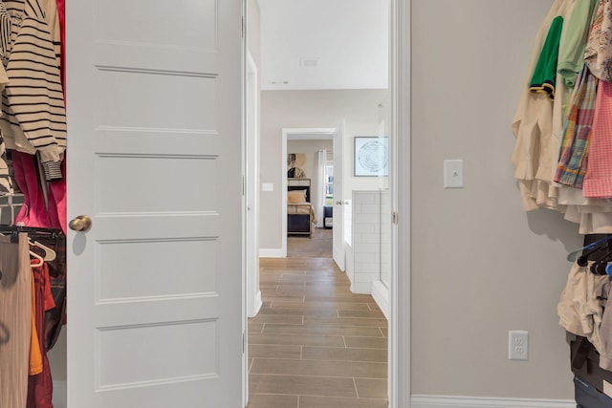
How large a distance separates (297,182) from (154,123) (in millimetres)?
8506

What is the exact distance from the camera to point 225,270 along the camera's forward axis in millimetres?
1464

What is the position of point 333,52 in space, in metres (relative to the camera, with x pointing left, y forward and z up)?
(-0.32, 4.09, 1.80)

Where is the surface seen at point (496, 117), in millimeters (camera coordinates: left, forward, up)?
(-817, 1479, 373)

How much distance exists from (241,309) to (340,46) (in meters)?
3.39

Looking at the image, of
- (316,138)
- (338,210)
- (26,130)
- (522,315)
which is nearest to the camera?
(26,130)

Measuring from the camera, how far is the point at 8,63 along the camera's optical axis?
3.91 ft

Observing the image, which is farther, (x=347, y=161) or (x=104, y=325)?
(x=347, y=161)

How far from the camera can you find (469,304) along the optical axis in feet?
4.91

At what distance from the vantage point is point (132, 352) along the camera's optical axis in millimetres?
1396

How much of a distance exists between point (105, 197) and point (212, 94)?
1.95 feet

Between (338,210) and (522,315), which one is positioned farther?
(338,210)

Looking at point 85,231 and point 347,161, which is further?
point 347,161

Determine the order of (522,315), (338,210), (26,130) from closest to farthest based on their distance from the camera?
(26,130), (522,315), (338,210)

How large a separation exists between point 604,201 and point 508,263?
0.45 m

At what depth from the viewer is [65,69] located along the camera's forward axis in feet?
4.40

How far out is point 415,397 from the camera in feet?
4.92

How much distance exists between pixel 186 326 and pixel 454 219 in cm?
123

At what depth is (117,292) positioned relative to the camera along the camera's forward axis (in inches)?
54.4

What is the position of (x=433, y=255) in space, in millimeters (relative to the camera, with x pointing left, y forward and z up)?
(-556, 1504, -225)

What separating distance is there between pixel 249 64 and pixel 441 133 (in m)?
1.77

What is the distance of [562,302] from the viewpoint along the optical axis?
52.6 inches

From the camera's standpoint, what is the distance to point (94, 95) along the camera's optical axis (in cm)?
135
